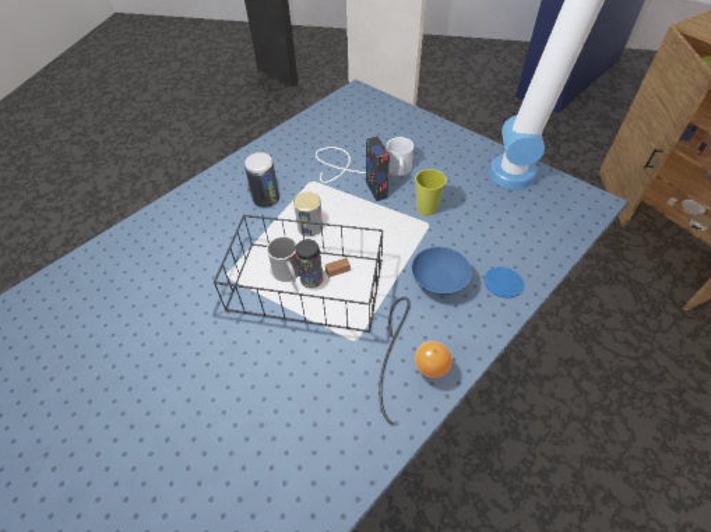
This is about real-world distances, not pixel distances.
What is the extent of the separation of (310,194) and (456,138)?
591 millimetres

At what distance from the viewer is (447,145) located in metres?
1.53

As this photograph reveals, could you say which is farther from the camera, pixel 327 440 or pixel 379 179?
pixel 379 179

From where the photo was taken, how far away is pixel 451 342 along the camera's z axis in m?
1.09

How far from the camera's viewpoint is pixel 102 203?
2.57 m

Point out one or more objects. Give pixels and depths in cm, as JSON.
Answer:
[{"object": "box", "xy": [377, 168], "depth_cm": 128.0}, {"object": "bowl", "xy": [440, 270], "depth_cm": 121.5}, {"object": "mug", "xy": [282, 266], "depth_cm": 114.9}, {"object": "coaster", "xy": [503, 282], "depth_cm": 118.9}]

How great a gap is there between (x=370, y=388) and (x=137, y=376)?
0.53 metres

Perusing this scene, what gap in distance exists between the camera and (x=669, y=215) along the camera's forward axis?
240.6cm

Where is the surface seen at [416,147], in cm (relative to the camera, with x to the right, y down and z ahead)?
(20.0, -38.9, 153.1)

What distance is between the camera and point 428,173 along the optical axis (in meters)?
1.30

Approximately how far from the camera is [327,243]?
4.206 feet

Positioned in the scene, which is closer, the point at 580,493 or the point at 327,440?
the point at 327,440

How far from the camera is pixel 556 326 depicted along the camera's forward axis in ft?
6.72

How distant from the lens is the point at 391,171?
144.0 centimetres

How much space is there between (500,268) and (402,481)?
0.89 m

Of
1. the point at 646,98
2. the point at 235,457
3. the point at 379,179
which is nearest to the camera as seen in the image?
the point at 235,457

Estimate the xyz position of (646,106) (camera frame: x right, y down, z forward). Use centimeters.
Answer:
(130.1, -71.9, 217.9)

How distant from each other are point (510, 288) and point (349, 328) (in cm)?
40.7
